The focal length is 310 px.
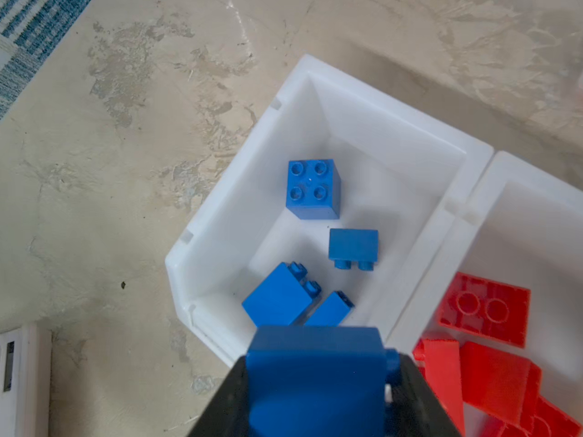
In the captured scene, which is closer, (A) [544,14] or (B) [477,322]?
(B) [477,322]

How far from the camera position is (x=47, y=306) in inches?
11.92

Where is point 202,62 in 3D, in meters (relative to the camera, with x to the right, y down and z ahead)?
(-0.087, -0.147, 0.312)

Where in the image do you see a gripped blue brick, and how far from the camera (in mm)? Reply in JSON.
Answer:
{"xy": [314, 394], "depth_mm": 82}

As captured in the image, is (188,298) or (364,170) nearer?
(188,298)

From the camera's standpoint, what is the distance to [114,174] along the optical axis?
31.3 cm

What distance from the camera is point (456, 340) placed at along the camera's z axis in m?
0.169

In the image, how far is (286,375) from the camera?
0.273ft

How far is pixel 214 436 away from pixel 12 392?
0.281 m

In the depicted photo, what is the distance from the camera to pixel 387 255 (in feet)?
0.719

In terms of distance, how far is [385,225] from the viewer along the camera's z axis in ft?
0.735

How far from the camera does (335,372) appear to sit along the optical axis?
0.081 metres

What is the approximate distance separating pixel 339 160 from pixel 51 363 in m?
0.291

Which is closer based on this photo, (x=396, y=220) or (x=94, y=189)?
(x=396, y=220)

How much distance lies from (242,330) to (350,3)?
27.9cm

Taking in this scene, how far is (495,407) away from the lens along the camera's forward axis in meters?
0.154

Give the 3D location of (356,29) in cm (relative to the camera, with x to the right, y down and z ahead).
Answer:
(6.0, -16.2, 26.8)

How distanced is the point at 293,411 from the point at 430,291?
86 mm
